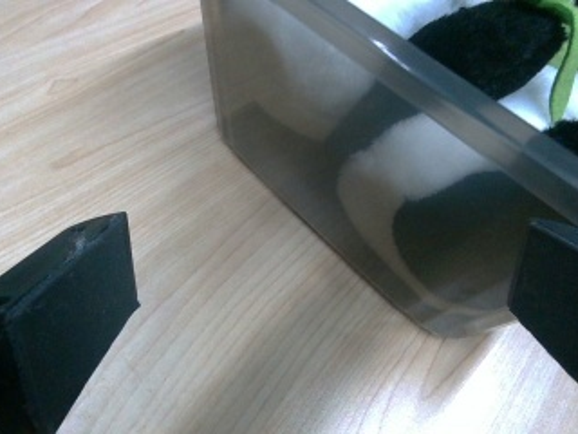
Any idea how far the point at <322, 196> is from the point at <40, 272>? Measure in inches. Around 5.4in, point to point.
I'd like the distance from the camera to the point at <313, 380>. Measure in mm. 182mm.
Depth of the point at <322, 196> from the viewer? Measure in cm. I'd estimate 19.1cm.
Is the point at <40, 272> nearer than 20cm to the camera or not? yes
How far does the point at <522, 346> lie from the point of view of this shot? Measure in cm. Depth: 20.6cm.
